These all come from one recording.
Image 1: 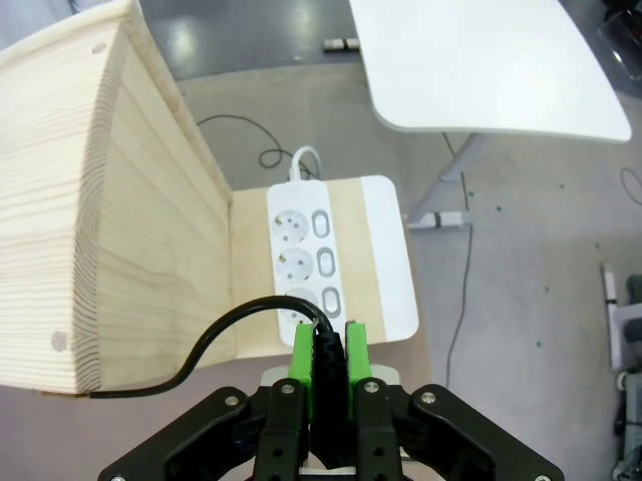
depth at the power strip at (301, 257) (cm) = 37.2
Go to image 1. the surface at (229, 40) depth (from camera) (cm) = 169.6
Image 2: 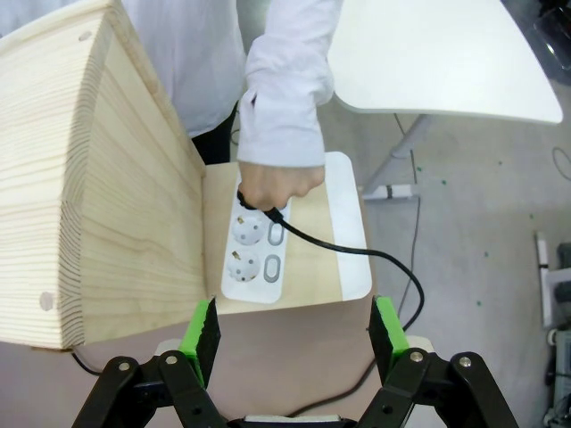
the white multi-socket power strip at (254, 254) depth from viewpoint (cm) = 37.2
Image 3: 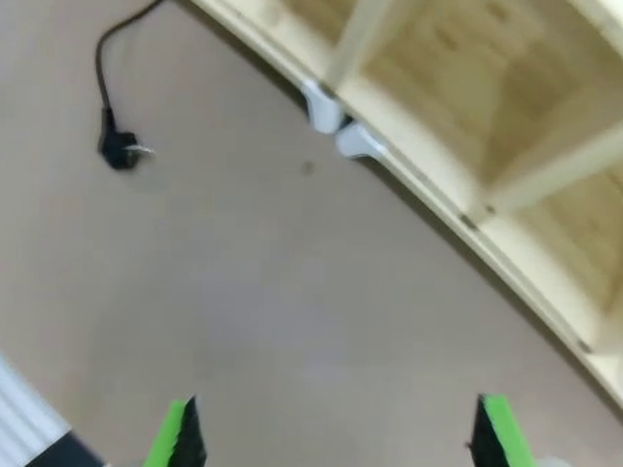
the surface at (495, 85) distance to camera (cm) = 50.5
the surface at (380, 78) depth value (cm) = 47.9
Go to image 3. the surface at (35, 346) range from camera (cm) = 42.1
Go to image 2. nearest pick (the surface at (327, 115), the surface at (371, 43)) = surface at (371, 43)
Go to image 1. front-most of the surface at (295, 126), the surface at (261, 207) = surface at (261, 207)
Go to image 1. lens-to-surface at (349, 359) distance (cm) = 12.8
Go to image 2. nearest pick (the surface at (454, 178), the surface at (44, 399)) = surface at (44, 399)
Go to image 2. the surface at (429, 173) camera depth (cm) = 144.7
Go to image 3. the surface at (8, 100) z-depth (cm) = 47.0
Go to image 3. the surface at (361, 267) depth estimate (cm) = 50.4
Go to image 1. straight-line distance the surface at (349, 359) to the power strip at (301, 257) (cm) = 24.8
